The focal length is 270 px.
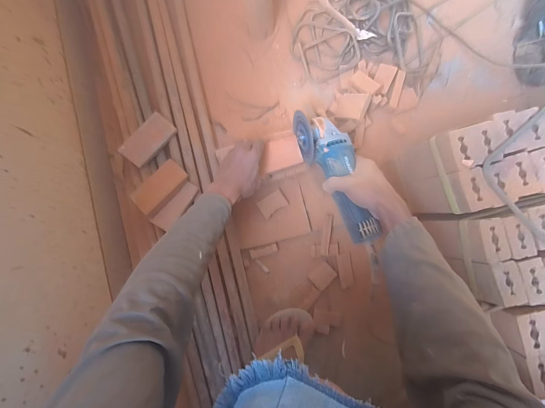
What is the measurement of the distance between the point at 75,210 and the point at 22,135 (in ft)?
0.458

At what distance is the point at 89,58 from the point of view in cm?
61.7

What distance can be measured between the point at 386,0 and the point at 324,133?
1.331 feet

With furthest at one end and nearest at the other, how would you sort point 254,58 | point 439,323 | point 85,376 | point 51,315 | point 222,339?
point 254,58
point 222,339
point 51,315
point 439,323
point 85,376

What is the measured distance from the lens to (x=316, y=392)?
0.711 ft

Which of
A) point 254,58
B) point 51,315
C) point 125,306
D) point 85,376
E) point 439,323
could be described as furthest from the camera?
point 254,58

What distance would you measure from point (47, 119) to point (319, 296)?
628mm

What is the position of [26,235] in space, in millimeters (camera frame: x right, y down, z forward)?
(-344, 45, 370)

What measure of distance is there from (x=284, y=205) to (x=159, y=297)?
36.3 centimetres

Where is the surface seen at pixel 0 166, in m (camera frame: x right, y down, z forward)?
(-0.364, -0.051, 0.355)

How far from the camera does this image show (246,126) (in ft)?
2.081

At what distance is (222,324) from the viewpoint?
1.882 ft

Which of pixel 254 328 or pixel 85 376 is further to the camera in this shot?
pixel 254 328

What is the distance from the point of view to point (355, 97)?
0.576 metres

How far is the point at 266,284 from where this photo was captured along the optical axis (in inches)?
24.24

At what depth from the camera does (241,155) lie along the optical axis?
18.88 inches

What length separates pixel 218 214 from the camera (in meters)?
0.406

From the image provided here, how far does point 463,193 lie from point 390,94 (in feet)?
1.036

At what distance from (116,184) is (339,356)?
64.8 cm

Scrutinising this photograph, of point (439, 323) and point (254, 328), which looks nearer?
point (439, 323)

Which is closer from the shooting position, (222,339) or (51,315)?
(51,315)

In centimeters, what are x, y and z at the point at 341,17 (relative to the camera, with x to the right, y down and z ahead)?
(15.9, -42.8, 60.8)

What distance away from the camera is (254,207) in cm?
60.2
